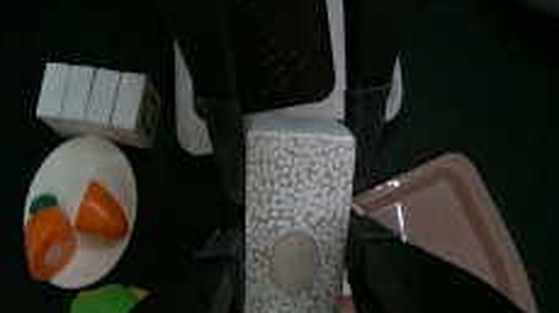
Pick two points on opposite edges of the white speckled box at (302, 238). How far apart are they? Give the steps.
Real size ≈ 3.2 cm
Endpoints: (247, 237), (345, 239)
Size in the image = √((345 − 247)² + (239 − 237)²) = 98 px
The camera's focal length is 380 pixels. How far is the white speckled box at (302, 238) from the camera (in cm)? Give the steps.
Distance from the camera = focal length × real size / size in the image = 380 × 3.2 / 98 = 12.4 cm
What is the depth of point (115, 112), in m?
0.335
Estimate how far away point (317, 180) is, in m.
0.123
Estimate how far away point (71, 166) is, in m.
0.361
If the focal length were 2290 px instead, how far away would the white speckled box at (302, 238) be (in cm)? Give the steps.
Distance from the camera = focal length × real size / size in the image = 2290 × 3.2 / 98 = 74.8 cm
